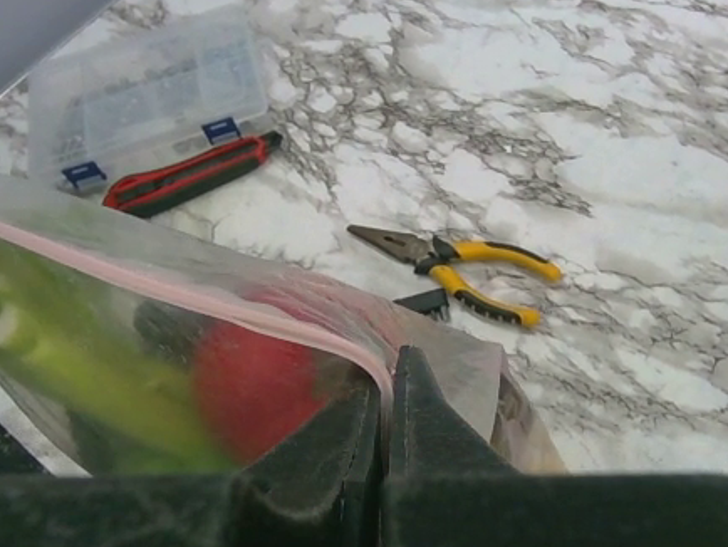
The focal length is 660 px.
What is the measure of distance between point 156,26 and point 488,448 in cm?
69.6

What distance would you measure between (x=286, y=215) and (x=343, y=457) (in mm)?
463

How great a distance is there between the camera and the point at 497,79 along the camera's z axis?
0.567 meters

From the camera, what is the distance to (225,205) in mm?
557

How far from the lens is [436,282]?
481 mm

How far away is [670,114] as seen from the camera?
1.690 ft

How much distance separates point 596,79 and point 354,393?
512 mm

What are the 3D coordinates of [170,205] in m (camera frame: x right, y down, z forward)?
(-0.160, -0.056, 0.564)

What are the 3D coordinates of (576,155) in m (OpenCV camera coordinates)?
(0.170, -0.095, 0.514)

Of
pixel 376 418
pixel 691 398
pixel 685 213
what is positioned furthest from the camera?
pixel 685 213

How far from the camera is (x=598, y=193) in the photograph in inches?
19.39

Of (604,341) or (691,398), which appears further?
(604,341)

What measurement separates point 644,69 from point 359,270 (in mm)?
300

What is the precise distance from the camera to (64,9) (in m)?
0.745

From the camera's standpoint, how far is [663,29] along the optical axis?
560mm

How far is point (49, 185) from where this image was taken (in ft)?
1.877

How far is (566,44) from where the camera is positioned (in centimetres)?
57.2

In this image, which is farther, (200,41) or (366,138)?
(200,41)

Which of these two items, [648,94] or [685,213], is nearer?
[685,213]

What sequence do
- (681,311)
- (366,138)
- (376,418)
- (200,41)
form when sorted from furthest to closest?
(200,41) > (366,138) > (681,311) > (376,418)

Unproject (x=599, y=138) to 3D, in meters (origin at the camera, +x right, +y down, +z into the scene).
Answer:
(0.190, -0.109, 0.516)

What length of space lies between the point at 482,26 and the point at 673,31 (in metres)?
0.170

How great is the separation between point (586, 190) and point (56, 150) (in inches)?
17.11
